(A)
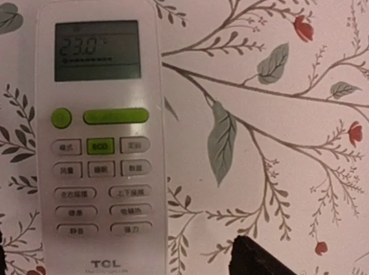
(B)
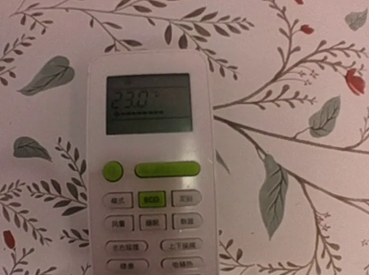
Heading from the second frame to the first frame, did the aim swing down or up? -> down
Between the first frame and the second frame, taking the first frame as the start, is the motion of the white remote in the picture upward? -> no
